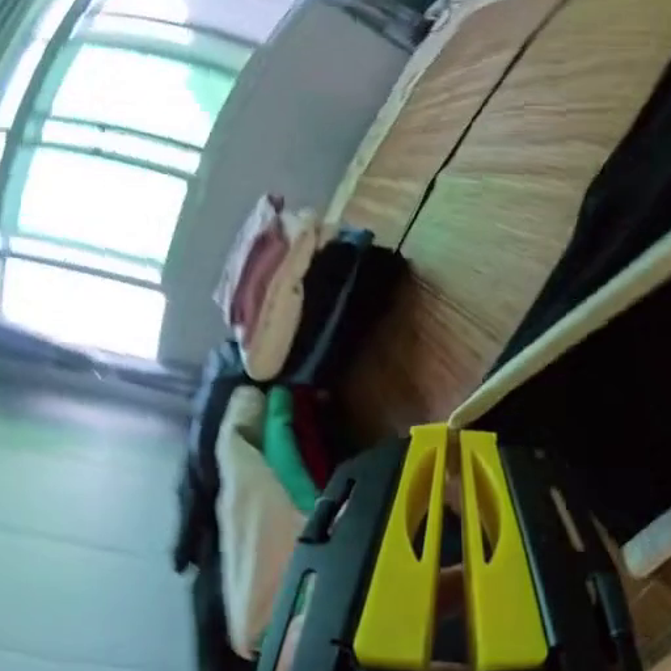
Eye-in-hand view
How far away does point (648, 632) sit from the point where this was shot, in centimetres? Point (648, 632) sits about 16.1cm away.
depth from camera for point (165, 239)
Use centimetres. It's 289.5cm away.
What's the additional depth of point (493, 178) compared with point (479, 329), in centimetres? That's about 10.6cm.
Can you measure point (214, 651) to point (479, 329), in centimetres? Estimated: 90.1cm.
